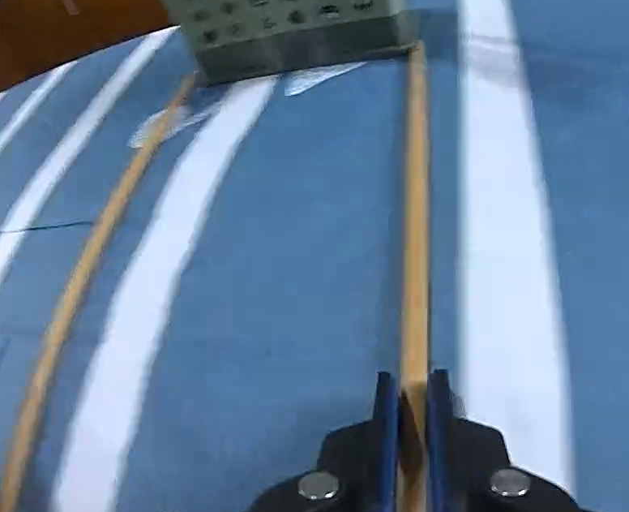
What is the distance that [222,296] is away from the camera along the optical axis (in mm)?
175

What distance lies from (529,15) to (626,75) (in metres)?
0.084

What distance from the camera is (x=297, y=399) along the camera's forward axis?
14.1 cm

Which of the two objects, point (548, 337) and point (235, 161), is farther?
point (235, 161)

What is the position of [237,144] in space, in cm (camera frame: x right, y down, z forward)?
(-3.8, -5.4, 23.6)

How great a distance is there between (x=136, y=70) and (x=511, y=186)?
1.002ft

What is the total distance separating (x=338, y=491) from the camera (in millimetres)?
77

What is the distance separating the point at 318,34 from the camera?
0.253m

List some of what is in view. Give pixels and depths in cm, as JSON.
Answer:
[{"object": "wooden chopstick", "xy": [414, 232], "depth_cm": 16.4}]

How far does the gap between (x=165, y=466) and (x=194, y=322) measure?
0.052m

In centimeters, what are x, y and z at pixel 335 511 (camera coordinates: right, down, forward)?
(0.2, 4.2, 7.5)

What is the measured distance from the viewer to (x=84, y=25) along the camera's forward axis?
145.4 centimetres

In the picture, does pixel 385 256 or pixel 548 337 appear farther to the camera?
pixel 385 256

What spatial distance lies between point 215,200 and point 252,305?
0.206 feet

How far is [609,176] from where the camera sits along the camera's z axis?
158 mm

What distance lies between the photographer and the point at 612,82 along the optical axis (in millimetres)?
192

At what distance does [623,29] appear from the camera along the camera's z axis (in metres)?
0.221

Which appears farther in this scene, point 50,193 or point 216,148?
point 50,193
